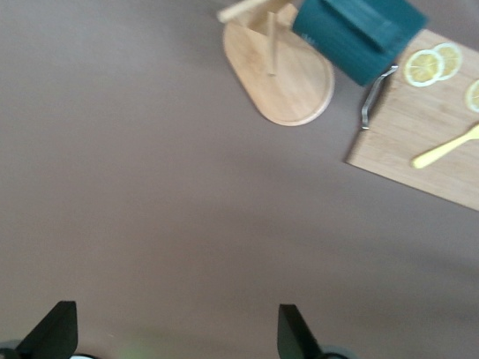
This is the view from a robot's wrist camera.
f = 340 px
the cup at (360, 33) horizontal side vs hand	right
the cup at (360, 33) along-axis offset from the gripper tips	0.145 meters
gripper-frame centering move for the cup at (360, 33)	right by 0.149 meters, then up by 0.189 meters
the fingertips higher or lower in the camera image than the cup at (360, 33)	lower
